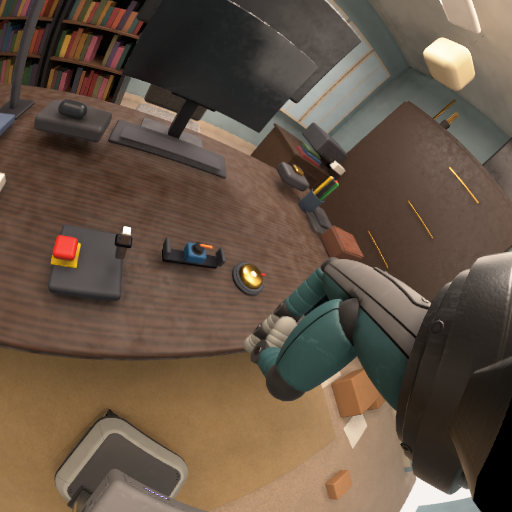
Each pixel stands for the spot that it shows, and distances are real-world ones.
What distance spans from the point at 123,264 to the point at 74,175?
29.2cm

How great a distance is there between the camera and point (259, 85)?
0.601 meters

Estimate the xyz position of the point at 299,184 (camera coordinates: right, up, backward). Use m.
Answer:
(0.217, 0.357, -1.068)

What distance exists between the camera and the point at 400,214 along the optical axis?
1.640 m

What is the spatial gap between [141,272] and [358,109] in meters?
3.937

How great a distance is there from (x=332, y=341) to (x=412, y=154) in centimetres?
225.5

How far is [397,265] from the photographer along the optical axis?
161.9 centimetres

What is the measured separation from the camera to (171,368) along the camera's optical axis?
98.3cm

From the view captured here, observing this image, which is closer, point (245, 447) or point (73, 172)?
point (73, 172)

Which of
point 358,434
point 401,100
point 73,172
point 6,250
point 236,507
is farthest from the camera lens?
point 401,100

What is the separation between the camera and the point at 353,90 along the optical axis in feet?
7.965

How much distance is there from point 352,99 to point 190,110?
312.3 cm

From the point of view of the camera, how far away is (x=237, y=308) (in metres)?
0.536

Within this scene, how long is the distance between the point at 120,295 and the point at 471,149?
333.0cm

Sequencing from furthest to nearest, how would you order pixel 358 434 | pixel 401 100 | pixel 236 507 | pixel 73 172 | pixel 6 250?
pixel 401 100
pixel 358 434
pixel 236 507
pixel 73 172
pixel 6 250

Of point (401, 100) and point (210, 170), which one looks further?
point (401, 100)

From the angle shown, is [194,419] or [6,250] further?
[194,419]

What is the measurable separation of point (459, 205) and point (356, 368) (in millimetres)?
1805

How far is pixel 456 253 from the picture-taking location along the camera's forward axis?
48.19 inches

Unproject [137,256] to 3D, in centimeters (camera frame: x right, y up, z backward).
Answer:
(-25.6, -0.1, -43.9)

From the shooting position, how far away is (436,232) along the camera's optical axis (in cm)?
137.3

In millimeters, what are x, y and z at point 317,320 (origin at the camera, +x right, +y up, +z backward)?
(22, -23, -75)

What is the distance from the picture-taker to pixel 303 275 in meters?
0.798
